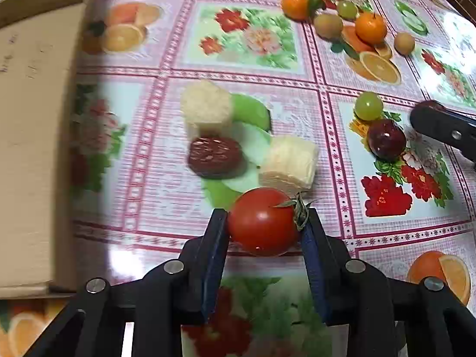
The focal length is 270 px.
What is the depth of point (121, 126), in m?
0.157
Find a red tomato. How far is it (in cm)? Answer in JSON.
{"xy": [262, 227], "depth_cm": 10.1}
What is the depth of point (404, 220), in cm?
15.6
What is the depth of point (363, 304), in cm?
6.1
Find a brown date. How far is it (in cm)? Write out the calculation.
Pixel: (214, 156)
Edges: (187, 157), (245, 157)
Size in pixels = 245 - 187 = 58 px
Actual size ≈ 3.2 cm
Depth = focal length * actual size / size in pixels = 270 * 3.2 / 58 = 14.9 cm
